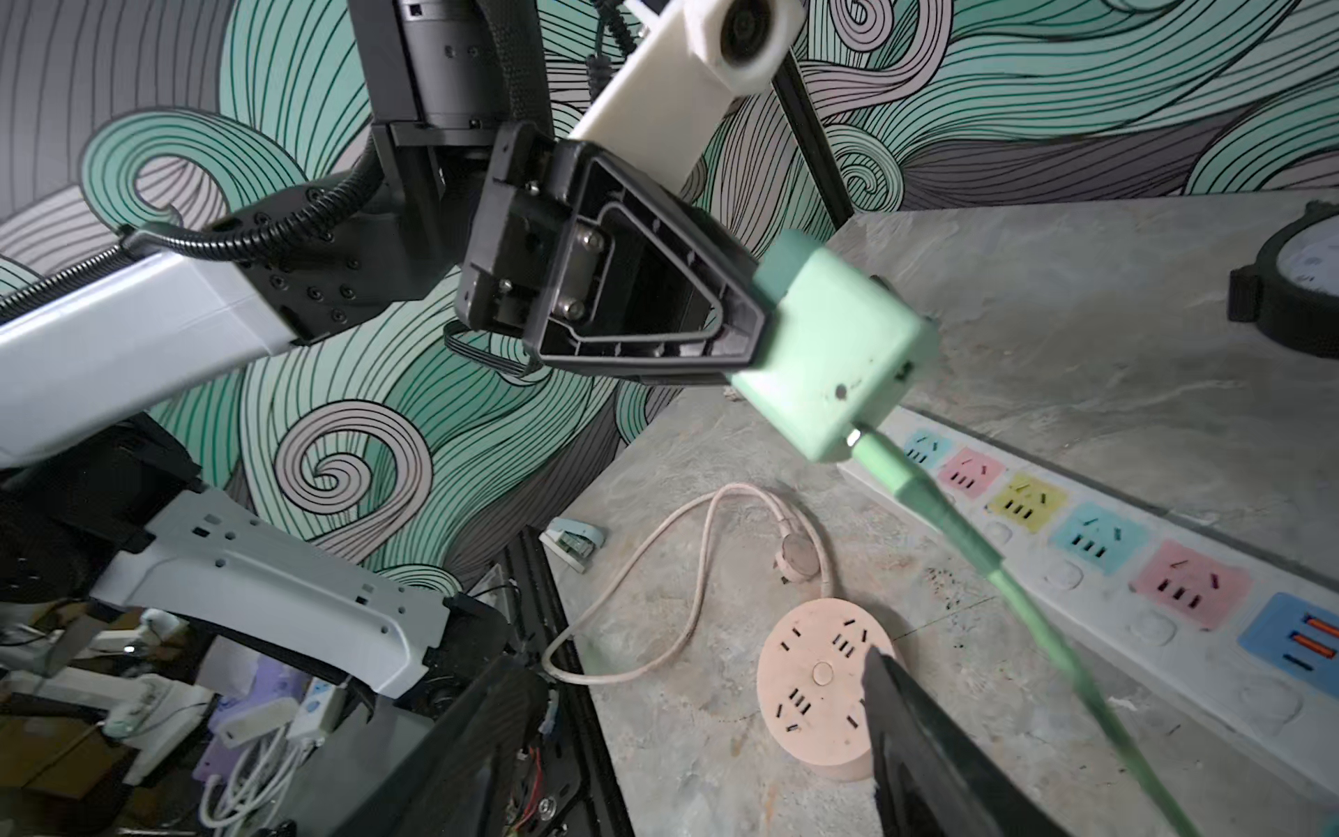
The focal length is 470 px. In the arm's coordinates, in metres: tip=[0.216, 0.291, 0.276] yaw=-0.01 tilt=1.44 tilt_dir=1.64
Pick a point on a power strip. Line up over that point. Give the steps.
Power strip: pixel (1197, 617)
Spot straight below the gripper: below the image
Gap right in the image ≈ 0.159 m
Gap up in the image ≈ 0.085 m
Image right, in the arm's axes = (cos(yaw), sin(yaw)) = (cos(-0.01), sin(-0.01)) = (1.000, -0.010)
Image up, in the arm's axes = (-sin(yaw), cos(yaw)) = (0.010, 1.000)
Move = gap right × image right + gap up × image up = 0.159 × (1.000, -0.010) + 0.085 × (0.010, 1.000) = (0.160, 0.083) m
Target = tip + move = (0.216, 0.291) + (0.160, 0.083) = (0.376, 0.374) m
Distance to move = √(0.160² + 0.083²) = 0.180 m
Lined up to begin with (within 0.02 m)? 0.180 ≥ 0.02, so no
